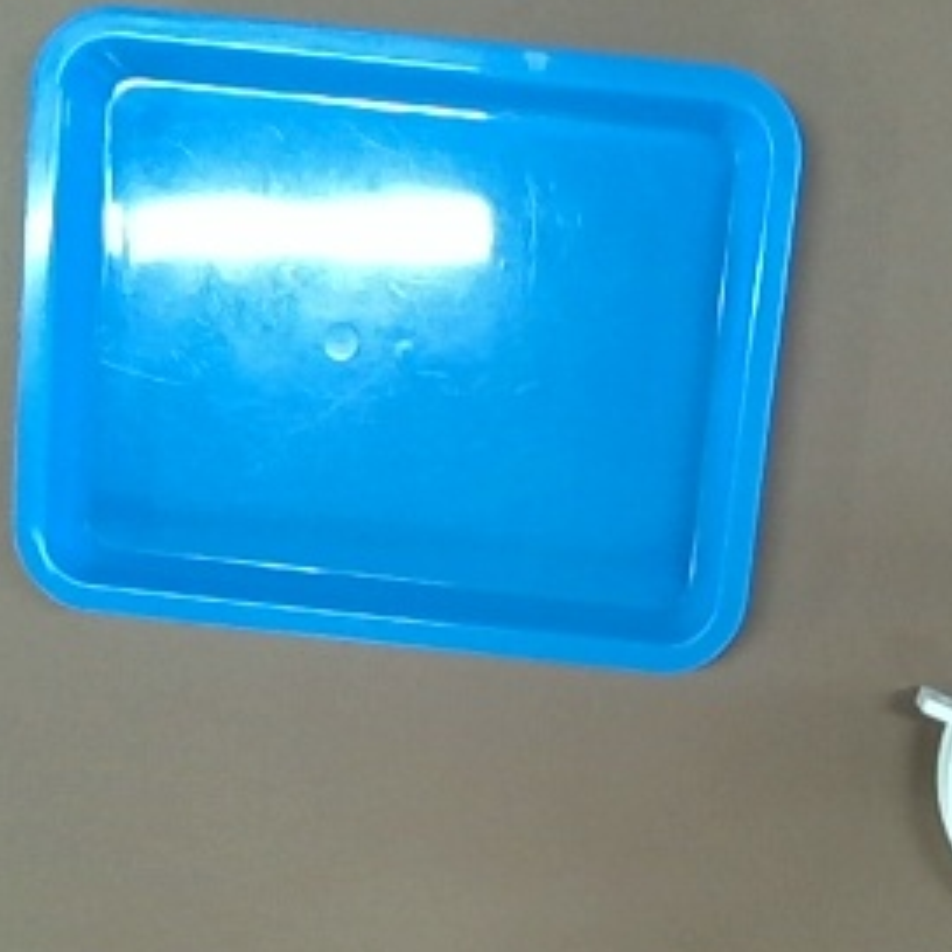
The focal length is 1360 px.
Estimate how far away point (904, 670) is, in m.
0.64
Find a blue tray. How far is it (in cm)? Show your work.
Position in the image: (400, 344)
Opposite edges: (23, 303), (772, 377)
Size in pixels = √((772 − 23)² + (377 − 303)²) = 753 px
Actual size ≈ 33.0 cm
Depth = focal length × actual size ÷ size in pixels = 1360 × 33.0 ÷ 753 = 59.6 cm
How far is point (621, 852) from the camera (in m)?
0.66
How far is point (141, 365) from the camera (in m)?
0.62
